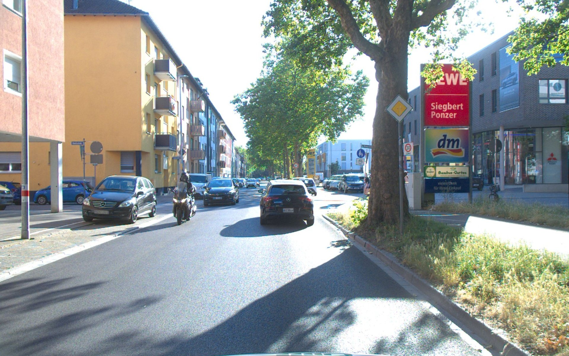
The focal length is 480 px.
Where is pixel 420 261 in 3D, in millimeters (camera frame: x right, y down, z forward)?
(2102, 1324, 7665)

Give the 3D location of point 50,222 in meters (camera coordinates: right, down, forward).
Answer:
(-8.35, 1.58, 16.77)

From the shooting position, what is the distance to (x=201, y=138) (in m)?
65.6

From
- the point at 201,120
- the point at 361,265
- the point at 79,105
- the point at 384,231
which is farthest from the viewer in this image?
the point at 201,120

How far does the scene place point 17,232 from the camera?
1379 cm

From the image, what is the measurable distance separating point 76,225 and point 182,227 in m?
3.73

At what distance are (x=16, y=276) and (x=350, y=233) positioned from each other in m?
7.96

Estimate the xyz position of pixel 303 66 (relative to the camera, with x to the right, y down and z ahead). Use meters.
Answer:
(0.58, -4.22, 19.41)

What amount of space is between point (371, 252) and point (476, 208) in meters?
8.63

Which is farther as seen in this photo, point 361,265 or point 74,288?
point 361,265

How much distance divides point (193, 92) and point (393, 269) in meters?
53.9

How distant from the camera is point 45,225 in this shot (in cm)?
1526

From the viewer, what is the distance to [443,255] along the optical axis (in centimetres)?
732

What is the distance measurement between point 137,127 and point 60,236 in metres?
21.4

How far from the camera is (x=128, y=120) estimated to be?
33812 millimetres

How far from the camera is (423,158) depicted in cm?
2101

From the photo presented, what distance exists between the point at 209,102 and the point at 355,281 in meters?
66.2

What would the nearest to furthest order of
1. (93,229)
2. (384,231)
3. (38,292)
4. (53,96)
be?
(38,292), (384,231), (93,229), (53,96)

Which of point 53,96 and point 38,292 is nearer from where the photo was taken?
point 38,292

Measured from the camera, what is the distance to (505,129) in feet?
156

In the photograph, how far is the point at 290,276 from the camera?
751 cm

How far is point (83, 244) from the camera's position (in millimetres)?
11687

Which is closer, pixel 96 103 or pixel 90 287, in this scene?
pixel 90 287
